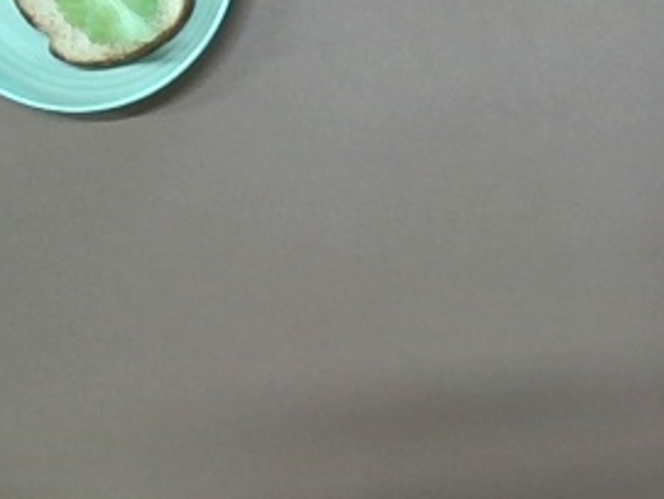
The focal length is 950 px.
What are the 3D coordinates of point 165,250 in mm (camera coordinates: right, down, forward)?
(-101, 2, 617)

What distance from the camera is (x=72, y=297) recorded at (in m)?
0.631

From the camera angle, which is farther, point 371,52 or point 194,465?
point 194,465

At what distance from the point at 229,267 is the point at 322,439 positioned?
4.84 inches

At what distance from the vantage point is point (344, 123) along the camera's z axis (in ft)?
1.931

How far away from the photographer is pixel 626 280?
56.5 cm

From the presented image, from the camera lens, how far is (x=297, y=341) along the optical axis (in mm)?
607

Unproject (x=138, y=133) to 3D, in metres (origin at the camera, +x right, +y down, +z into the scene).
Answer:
(-0.116, -0.071, 0.613)

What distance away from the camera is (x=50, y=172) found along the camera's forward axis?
62.6cm

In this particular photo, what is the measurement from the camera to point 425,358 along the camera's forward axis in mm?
592

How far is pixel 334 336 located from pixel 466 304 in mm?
85

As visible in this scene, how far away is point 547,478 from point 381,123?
0.805 feet

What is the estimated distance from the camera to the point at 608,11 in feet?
1.814

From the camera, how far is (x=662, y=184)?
1.822ft

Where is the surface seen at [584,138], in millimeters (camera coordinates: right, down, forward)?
(152, -68, 562)

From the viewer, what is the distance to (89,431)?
25.11 inches

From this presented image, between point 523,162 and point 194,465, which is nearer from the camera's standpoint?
point 523,162

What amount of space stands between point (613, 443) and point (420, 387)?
12.7 cm

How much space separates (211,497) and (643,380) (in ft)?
0.941

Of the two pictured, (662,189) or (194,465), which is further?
(194,465)

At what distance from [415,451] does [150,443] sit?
0.559 feet
